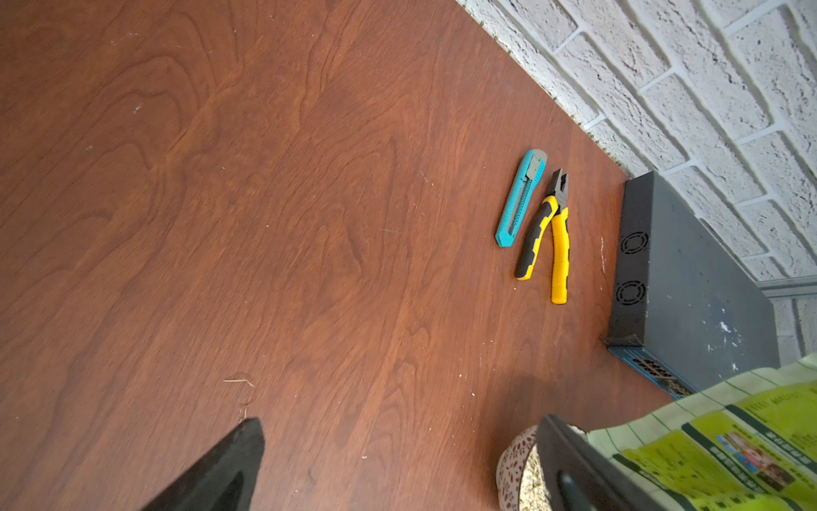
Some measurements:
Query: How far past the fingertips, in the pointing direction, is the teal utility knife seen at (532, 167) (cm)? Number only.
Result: 32.1
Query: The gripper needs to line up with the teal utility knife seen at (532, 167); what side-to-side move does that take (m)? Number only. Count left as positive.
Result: -0.168
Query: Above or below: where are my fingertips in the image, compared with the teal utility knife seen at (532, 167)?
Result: below
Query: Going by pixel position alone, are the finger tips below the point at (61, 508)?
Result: no
